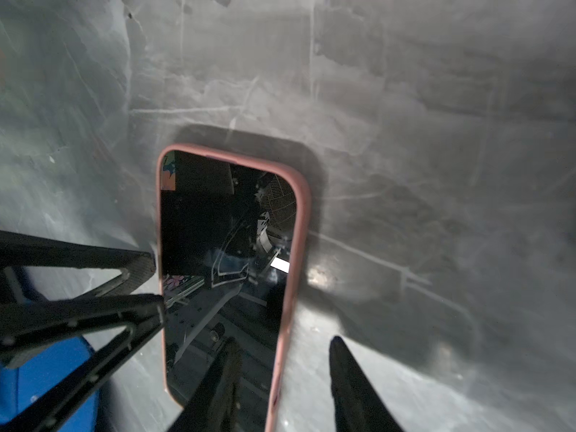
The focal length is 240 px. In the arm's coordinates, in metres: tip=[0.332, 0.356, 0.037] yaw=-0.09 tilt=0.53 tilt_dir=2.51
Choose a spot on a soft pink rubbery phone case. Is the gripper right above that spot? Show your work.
Soft pink rubbery phone case: at (284, 171)
Where the gripper would land: (291, 329)
Gap right in the picture ≈ -0.003 m
Gap up in the picture ≈ 0.064 m
Picture right, in the arm's axes = (cos(yaw), sin(yaw)) = (cos(-0.09), sin(-0.09)) = (0.996, -0.090)
Picture up, in the arm's axes = (-sin(yaw), cos(yaw)) = (0.090, 0.996)
Move = gap right * picture right + gap up * picture up = -0.003 * (0.996, -0.090) + 0.064 * (0.090, 0.996) = (0.003, 0.064) m
Target = tip + move = (0.332, 0.356) + (0.003, 0.064) = (0.335, 0.420) m
Length of the move = sqrt(0.003^2 + 0.064^2) = 0.064 m
Lined up (within 0.02 m)? 0.064 >= 0.02, so no
